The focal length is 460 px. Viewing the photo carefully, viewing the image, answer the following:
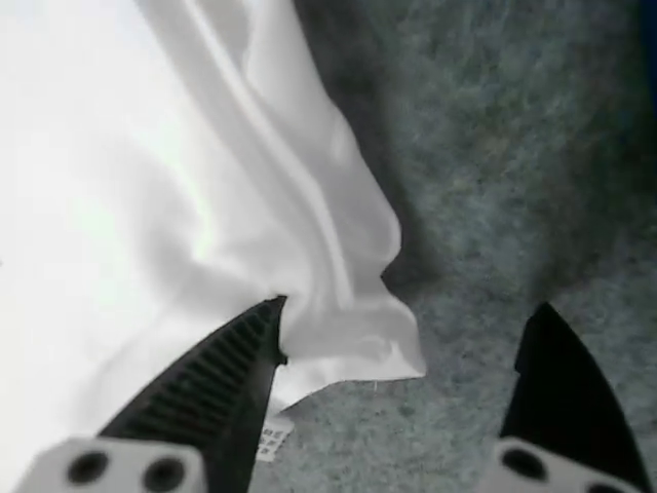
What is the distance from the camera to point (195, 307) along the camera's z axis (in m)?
0.118

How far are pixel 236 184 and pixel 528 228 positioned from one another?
6.6cm

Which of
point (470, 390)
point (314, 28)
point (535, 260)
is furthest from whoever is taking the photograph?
point (470, 390)

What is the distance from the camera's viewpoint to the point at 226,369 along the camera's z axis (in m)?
0.099

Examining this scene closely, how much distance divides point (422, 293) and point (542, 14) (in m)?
0.064

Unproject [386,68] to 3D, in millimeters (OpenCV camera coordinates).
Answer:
(12, -34, 90)

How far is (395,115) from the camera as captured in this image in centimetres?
9.5

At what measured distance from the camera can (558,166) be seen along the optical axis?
99 mm

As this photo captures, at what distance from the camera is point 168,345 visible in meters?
0.125

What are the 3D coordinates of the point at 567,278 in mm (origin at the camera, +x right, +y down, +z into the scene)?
(59, 9, 113)

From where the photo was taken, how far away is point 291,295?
11.5cm

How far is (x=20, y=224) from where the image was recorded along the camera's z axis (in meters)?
0.112

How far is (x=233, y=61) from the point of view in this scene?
3.43 inches

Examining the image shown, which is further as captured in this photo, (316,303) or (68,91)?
(316,303)

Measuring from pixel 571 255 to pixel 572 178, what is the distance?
0.065 feet

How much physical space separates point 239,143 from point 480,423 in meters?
0.110

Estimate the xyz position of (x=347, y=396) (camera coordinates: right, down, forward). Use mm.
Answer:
(7, 46, 139)

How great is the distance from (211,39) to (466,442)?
134mm

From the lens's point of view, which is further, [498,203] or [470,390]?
[470,390]

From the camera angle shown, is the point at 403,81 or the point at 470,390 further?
the point at 470,390

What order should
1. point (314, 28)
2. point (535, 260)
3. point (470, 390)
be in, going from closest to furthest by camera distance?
point (314, 28), point (535, 260), point (470, 390)

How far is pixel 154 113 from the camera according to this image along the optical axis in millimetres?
94

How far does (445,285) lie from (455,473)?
3.14 inches
